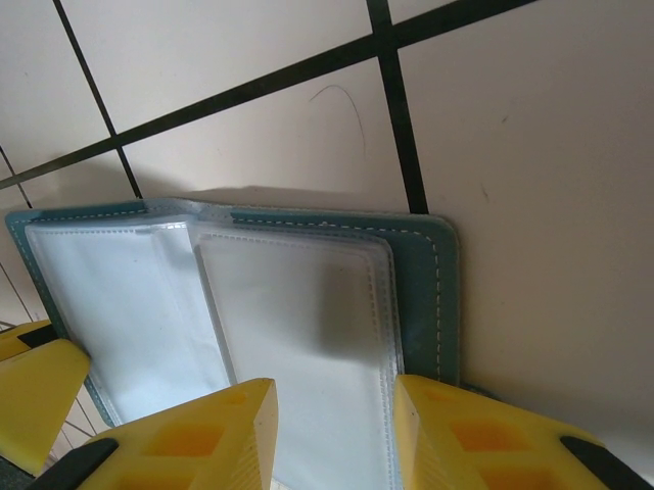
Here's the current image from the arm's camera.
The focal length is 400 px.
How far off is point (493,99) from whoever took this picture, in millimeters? roughly 66 mm
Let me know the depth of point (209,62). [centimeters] roughly 9.5 cm
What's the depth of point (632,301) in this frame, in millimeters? roughly 66 mm
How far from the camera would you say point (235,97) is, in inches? roughly 3.8 in
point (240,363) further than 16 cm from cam no
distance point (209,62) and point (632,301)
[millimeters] roughly 99 mm
